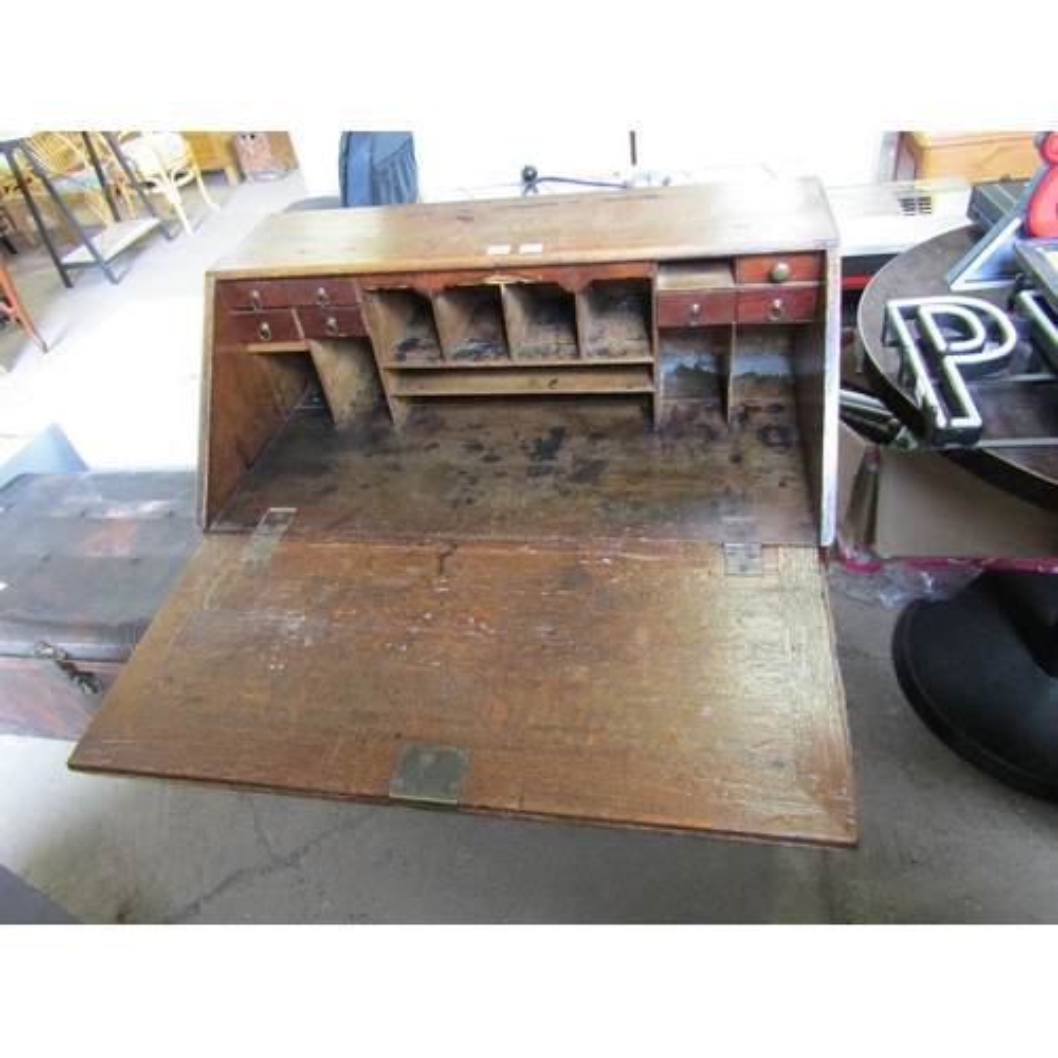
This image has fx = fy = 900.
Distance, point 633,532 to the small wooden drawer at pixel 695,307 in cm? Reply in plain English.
~32 centimetres
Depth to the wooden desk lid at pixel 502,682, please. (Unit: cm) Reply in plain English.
110 centimetres or so.
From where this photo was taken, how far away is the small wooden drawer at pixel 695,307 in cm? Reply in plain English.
Looks like 123 centimetres.
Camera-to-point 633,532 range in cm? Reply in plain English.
Point 633,532 sits about 123 centimetres away.
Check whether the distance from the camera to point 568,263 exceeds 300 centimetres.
no
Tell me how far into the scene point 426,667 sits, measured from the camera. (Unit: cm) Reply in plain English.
About 113 centimetres.
